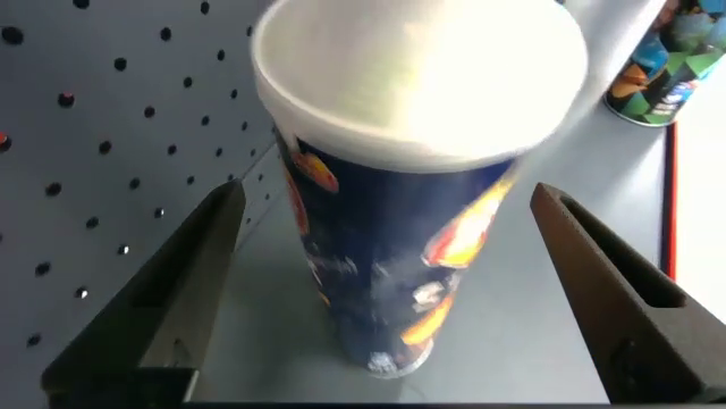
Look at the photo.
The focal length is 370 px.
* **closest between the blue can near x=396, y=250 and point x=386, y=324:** blue can near x=396, y=250
